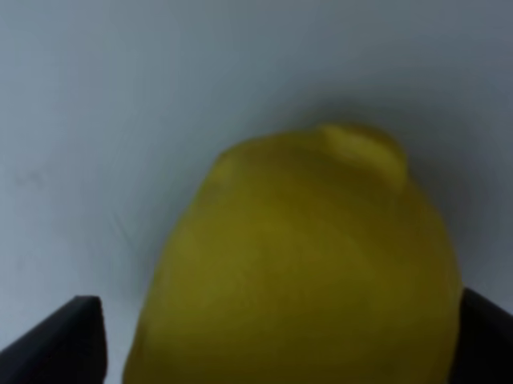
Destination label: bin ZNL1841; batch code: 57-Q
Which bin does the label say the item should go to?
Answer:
The label says it should go to bin ZNL1841.
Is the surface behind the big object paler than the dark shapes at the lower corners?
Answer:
Yes, the surface is a pale bluish grey, while the shapes at the corners are nearly black.
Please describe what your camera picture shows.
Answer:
A blurry, rounded yellow object with a small bump at its top fills much of the view against a plain bluish-grey surface, with dark gripper tips at the lower corners.
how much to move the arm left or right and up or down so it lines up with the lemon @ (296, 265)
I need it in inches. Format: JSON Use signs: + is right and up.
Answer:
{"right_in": 0.1, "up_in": 1.1}
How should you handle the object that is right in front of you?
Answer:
Close the gripper gently around its sides and avoid squeezing hard, since it isn't clear how firm it is.
